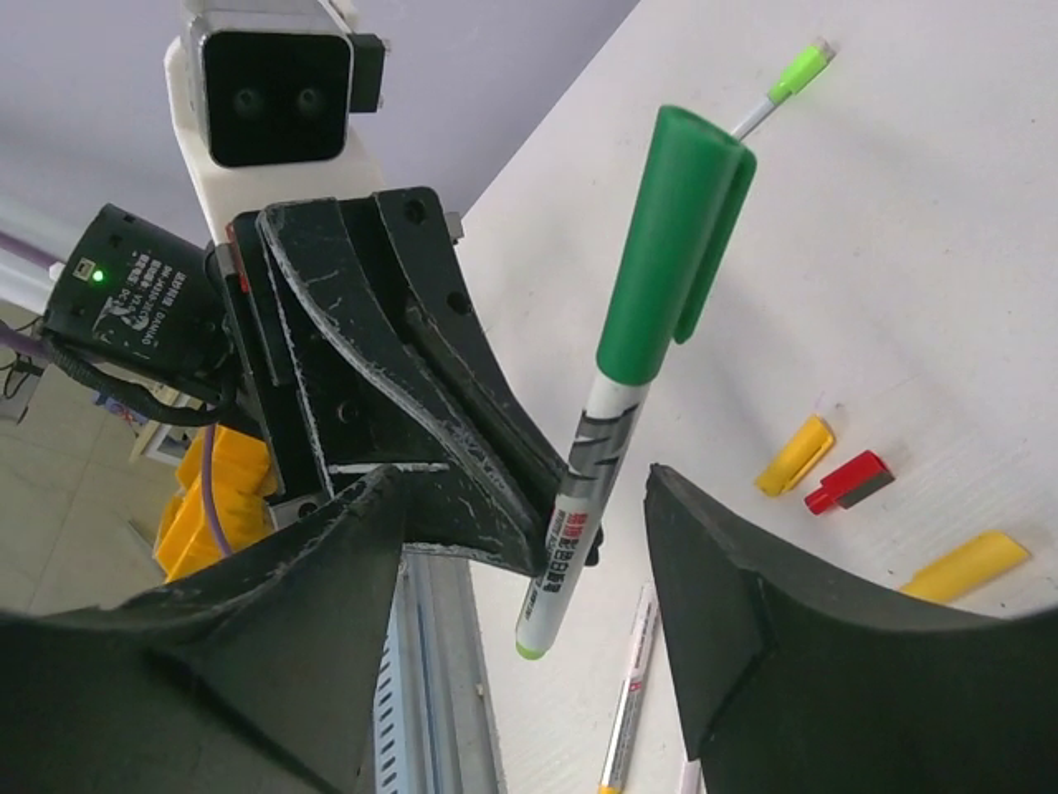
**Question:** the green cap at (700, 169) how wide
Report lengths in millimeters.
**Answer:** roughly 15 millimeters

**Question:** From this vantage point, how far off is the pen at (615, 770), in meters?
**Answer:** roughly 0.295 meters

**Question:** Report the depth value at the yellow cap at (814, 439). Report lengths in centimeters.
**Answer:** roughly 28.2 centimeters

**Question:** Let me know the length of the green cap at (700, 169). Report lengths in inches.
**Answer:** roughly 1.6 inches

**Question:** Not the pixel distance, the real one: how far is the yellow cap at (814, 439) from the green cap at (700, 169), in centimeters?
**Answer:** roughly 22.4 centimeters

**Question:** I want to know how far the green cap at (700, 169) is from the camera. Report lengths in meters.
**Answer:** roughly 0.088 meters

